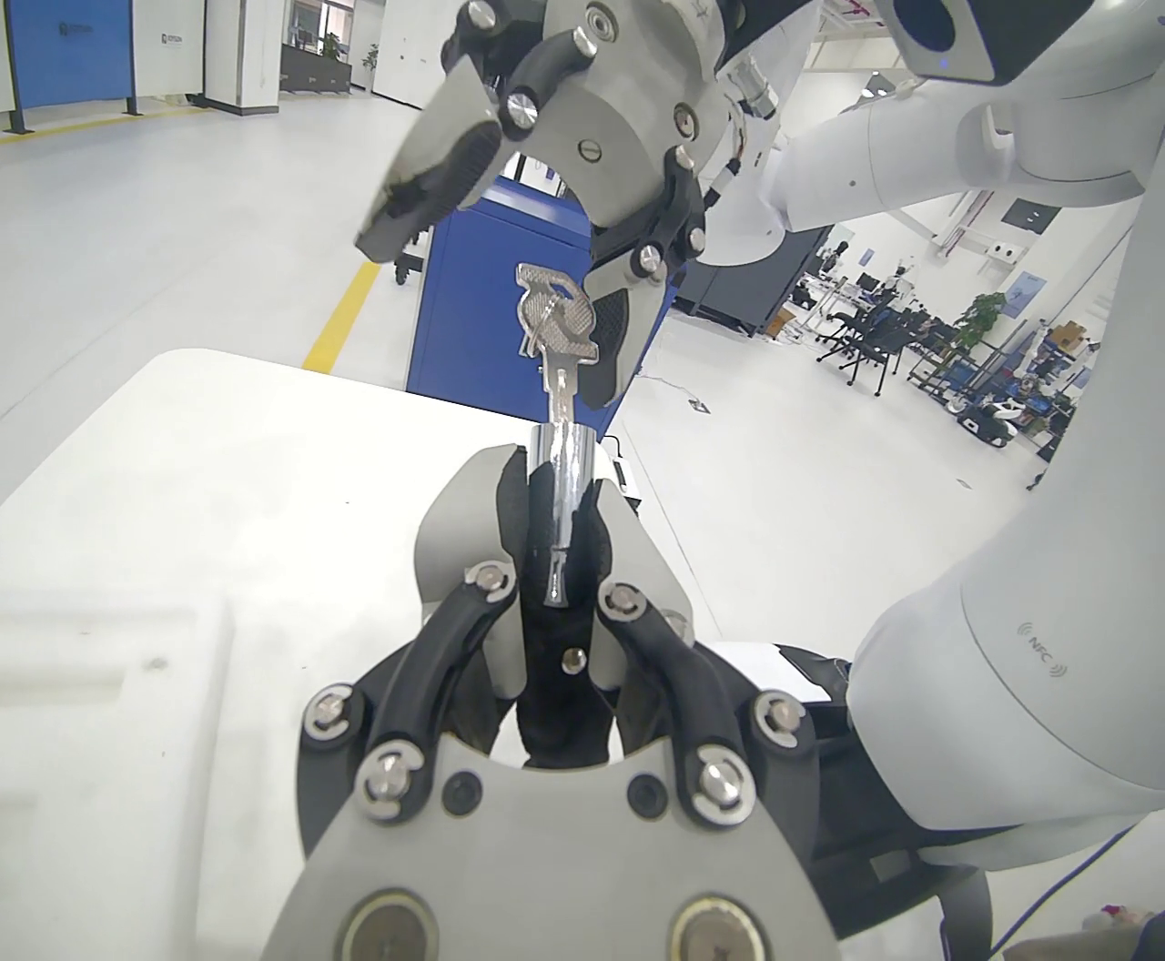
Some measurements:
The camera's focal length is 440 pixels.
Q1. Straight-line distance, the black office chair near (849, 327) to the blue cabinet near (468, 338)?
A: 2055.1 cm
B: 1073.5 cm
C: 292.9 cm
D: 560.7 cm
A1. D

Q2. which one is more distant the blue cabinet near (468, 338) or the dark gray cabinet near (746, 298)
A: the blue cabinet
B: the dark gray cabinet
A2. B

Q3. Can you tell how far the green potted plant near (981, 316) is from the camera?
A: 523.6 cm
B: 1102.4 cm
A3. A

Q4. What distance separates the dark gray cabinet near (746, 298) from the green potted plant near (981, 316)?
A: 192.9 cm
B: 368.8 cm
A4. B

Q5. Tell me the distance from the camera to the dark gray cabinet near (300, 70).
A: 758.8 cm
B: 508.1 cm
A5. B

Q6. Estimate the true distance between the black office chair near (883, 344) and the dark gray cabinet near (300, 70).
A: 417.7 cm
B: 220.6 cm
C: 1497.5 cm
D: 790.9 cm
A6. D

